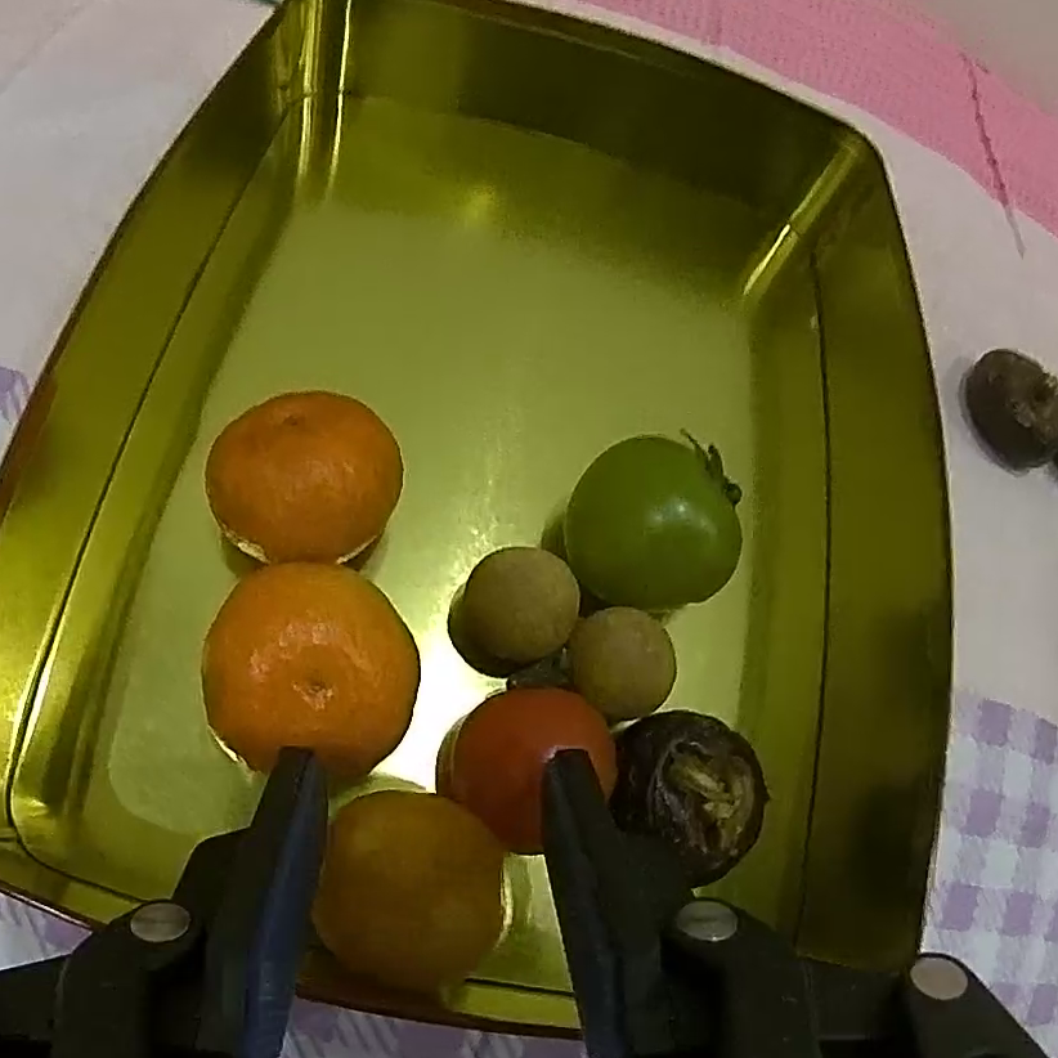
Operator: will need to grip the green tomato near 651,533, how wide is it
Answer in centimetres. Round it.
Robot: 4 centimetres.
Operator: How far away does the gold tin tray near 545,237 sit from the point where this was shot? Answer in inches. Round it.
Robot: 8 inches.
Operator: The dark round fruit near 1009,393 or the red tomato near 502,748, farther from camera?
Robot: The dark round fruit.
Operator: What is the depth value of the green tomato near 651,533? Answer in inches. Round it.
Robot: 6 inches.
